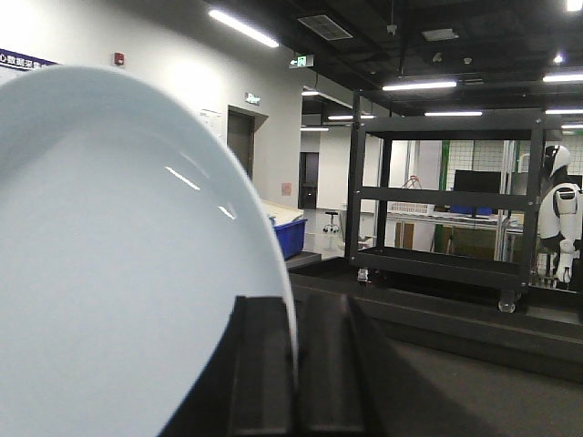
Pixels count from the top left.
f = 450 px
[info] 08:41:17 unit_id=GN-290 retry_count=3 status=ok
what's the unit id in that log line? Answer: GN-290
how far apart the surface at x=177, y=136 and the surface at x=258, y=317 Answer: Around 0.073 metres.
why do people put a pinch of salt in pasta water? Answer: it seasons the pasta while it cooks so it tastes less bland.
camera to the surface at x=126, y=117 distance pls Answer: Around 0.157 metres.
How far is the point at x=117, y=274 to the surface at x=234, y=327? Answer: Around 0.076 metres.
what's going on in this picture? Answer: it's an indoor workspace with a large smooth white object up close on the left, dark gripper parts at the bottom, a black metal frame and a white and black robot on the right, and strip lights on a dark ceiling.
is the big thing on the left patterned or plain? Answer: it's plain, with a smooth, slightly shiny surface and no pattern.
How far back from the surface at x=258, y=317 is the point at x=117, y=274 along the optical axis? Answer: Around 0.055 metres.
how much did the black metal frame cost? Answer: i can't tell what it cost from a photo.
